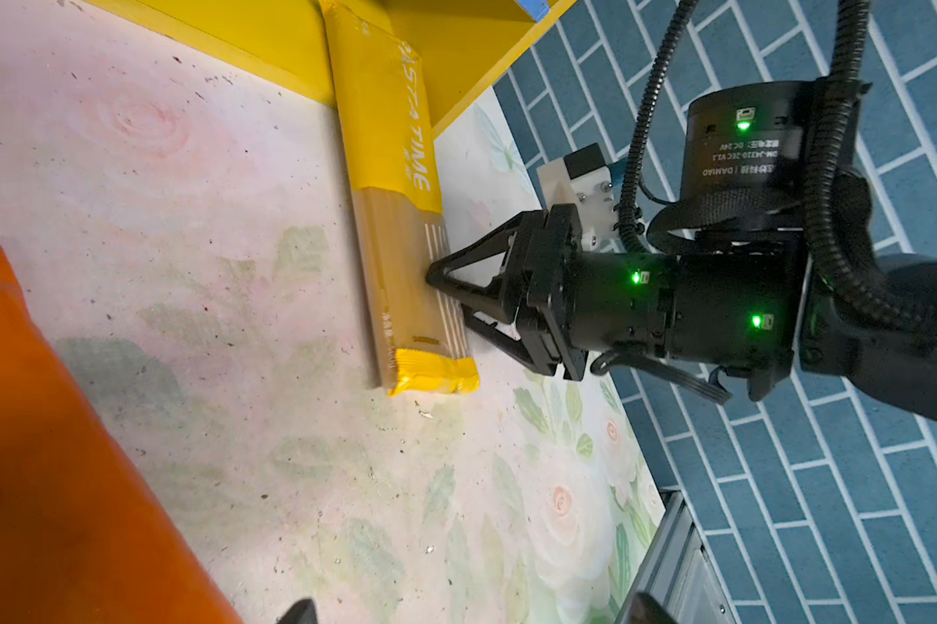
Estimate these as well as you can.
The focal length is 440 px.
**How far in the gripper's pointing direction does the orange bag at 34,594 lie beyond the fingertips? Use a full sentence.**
The approach-axis offset between the TCP and the orange bag at 34,594 is 2.0 centimeters.

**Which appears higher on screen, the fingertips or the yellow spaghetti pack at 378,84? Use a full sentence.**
In the picture, the yellow spaghetti pack at 378,84 appears higher than the fingertips.

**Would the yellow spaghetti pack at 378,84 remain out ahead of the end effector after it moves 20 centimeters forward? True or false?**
true

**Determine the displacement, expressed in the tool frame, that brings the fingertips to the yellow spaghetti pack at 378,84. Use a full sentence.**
The fingertips will meet the yellow spaghetti pack at 378,84 after a gripper-frame move of 6.2 centimeters to the left, 10.8 centimeters up and 31.0 centimeters forward.

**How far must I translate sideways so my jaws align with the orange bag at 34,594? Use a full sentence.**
The side-to-side move that centers the gripper on the orange bag at 34,594 is 11.5 centimeters to the left.

